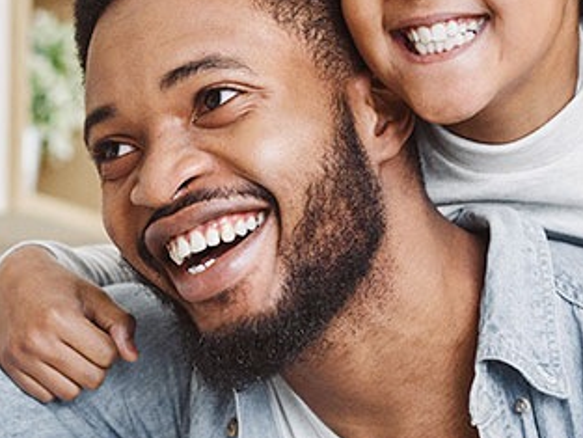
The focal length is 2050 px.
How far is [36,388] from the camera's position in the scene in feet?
5.18

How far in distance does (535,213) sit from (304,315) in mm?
232

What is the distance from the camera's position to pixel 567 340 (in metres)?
1.50

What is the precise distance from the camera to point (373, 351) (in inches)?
60.2

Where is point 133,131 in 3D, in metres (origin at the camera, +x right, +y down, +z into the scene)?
(-0.11, -0.06, 1.48)

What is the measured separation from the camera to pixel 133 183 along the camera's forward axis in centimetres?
147

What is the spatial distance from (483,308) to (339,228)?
0.12 metres

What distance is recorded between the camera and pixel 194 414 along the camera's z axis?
1.62 meters

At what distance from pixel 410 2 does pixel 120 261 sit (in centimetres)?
43

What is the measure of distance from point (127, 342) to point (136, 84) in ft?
0.76

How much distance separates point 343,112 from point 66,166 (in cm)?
187

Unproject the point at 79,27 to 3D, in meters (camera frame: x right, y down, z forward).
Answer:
(-0.17, -0.15, 1.63)

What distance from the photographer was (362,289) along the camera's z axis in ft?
4.97

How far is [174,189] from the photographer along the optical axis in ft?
4.71

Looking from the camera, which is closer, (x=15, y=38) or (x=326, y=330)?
(x=326, y=330)

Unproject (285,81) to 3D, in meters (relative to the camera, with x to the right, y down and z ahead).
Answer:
(0.00, -0.10, 1.51)

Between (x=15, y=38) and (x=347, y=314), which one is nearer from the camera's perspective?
(x=347, y=314)

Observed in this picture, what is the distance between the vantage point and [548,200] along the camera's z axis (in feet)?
5.23

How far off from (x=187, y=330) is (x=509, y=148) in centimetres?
28

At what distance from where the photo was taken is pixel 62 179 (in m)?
3.37
